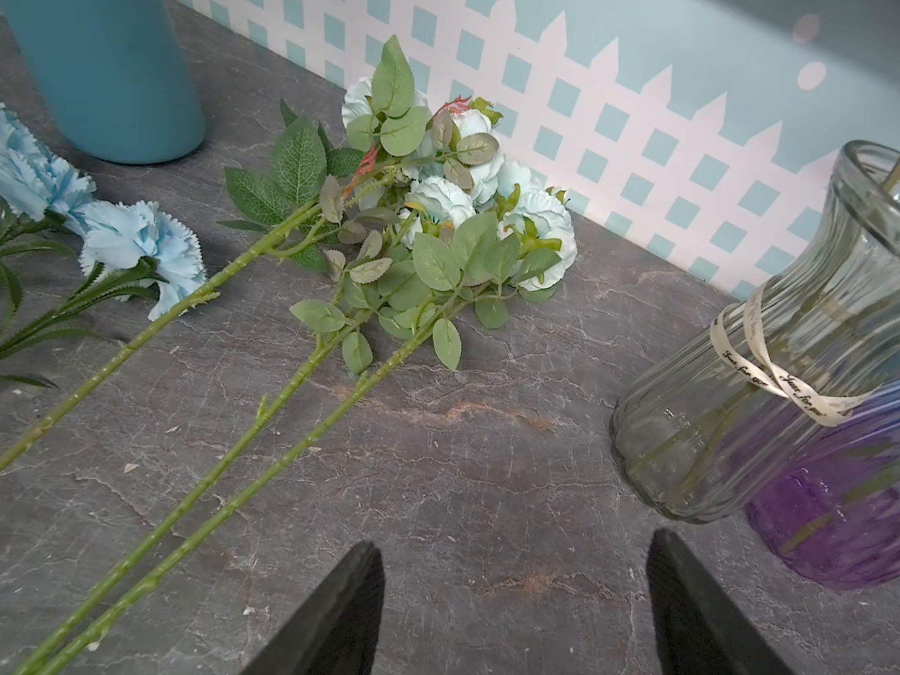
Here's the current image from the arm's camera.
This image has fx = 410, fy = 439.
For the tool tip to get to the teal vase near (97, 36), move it 28.6 centimetres left, 13.7 centimetres up and 27.3 centimetres forward.
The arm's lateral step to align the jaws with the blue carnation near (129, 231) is 22.9 centimetres left.
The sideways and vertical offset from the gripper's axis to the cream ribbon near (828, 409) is 15.6 centimetres right and 3.0 centimetres down.
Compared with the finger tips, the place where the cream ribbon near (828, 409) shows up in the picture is higher.
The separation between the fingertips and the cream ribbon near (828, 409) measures 19.0 centimetres.
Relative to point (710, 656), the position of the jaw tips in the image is higher.
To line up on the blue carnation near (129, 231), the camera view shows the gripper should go up.
